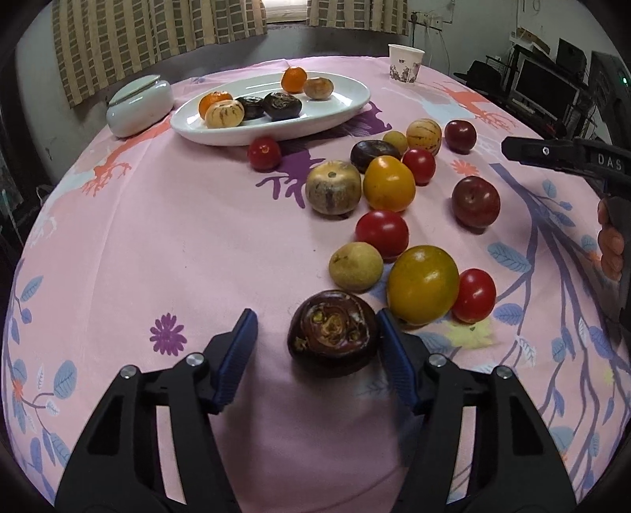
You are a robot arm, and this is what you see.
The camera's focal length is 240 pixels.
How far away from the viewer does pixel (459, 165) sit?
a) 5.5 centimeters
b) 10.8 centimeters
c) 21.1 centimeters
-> c
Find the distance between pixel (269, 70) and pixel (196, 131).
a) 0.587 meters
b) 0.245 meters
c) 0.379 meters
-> c
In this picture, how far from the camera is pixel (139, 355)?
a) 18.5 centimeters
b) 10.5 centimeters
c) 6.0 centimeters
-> b
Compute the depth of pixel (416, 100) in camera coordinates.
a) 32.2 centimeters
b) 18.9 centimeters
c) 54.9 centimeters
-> a
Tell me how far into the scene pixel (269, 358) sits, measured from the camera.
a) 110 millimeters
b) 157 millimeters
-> a
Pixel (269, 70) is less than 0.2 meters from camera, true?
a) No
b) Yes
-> a
